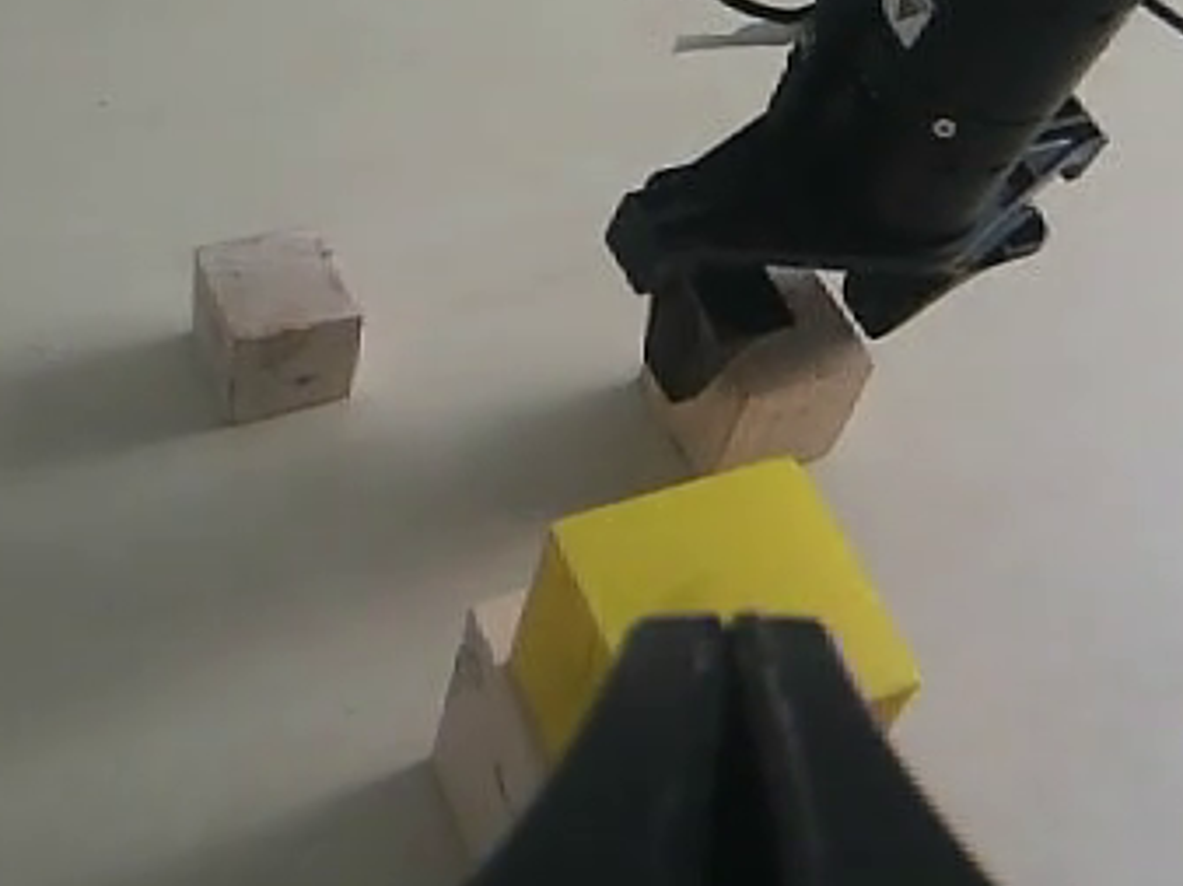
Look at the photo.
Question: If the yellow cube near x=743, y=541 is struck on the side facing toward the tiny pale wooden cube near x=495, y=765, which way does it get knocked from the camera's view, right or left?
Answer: right

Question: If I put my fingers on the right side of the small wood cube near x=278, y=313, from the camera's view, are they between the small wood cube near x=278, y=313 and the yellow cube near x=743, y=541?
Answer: yes

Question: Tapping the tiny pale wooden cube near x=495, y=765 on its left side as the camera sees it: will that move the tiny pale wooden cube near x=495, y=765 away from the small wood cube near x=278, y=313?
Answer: yes

